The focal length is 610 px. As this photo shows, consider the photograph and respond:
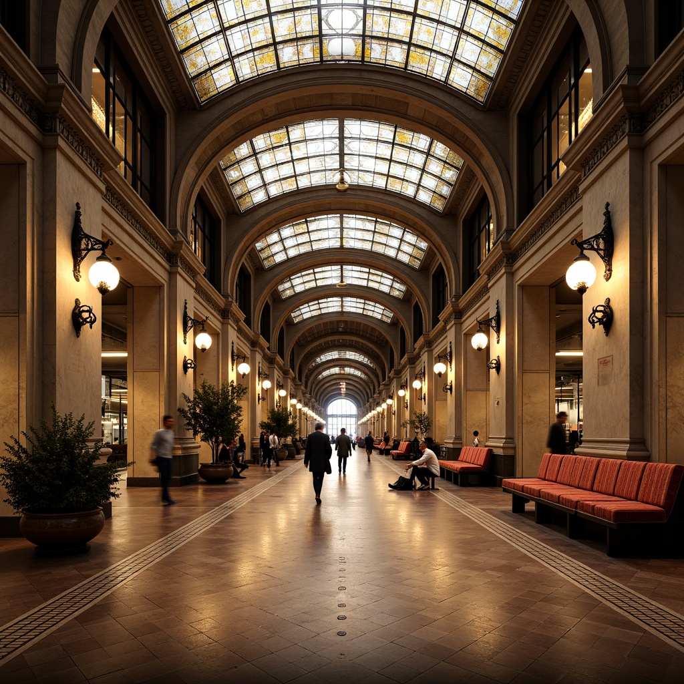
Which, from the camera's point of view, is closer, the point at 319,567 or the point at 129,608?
the point at 129,608

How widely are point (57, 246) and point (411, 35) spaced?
10436 mm

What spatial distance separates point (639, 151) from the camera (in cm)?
809

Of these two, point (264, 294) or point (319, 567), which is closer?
point (319, 567)

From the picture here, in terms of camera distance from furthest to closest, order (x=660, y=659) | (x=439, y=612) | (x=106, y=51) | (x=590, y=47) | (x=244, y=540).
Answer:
(x=106, y=51) → (x=590, y=47) → (x=244, y=540) → (x=439, y=612) → (x=660, y=659)

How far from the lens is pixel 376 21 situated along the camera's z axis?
14641 millimetres

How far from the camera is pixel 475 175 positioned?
18.7 meters

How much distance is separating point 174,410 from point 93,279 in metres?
6.36

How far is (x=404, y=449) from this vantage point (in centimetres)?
2838

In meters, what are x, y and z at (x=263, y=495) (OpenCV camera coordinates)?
(-1.68, 3.29, 13.10)

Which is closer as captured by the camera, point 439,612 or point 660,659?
point 660,659

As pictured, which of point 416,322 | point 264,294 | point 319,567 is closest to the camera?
point 319,567

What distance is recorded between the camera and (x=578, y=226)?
10.4m

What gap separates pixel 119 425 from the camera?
102 ft

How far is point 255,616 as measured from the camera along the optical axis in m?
4.48

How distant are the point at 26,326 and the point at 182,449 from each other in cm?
757

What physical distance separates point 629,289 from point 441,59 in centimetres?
946

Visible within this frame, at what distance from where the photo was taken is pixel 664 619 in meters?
4.39

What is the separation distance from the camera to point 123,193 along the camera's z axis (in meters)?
11.2

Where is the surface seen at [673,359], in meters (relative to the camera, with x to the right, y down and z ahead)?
(4.06, 0.22, 7.51)

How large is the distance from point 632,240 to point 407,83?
9424 millimetres

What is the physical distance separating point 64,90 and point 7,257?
2.37 meters

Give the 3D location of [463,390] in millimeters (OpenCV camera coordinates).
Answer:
(3935, 1572, 19891)
